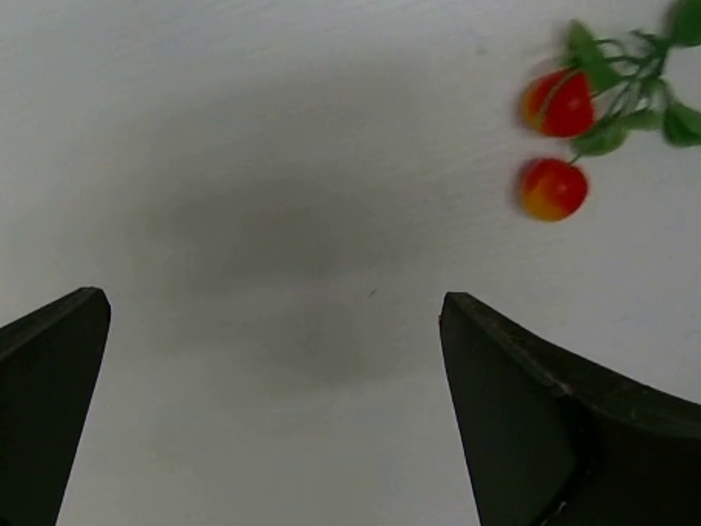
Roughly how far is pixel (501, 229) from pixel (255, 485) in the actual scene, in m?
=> ~0.177 meters
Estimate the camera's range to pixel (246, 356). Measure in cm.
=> ~27.6 centimeters
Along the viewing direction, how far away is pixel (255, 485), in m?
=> ~0.309 meters
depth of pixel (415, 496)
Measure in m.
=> ~0.317 meters
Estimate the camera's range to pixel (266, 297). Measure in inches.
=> ~10.4 inches
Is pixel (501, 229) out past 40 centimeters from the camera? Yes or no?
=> no
